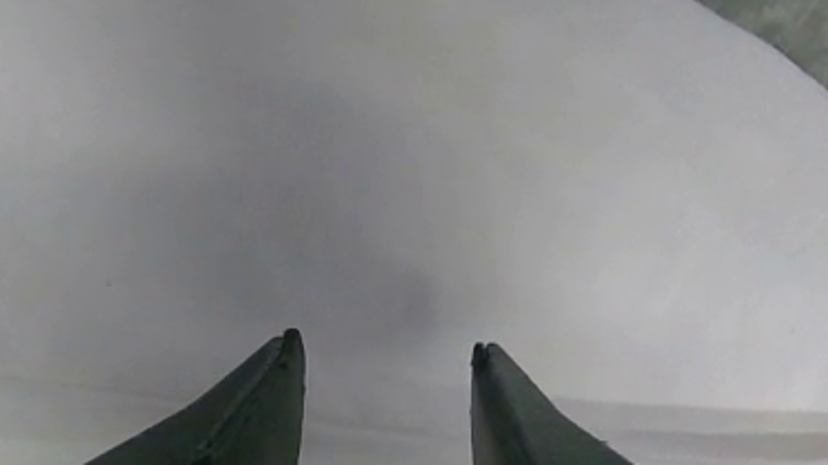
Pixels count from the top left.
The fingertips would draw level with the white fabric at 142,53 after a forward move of 3 centimeters.
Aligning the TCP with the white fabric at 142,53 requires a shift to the left.
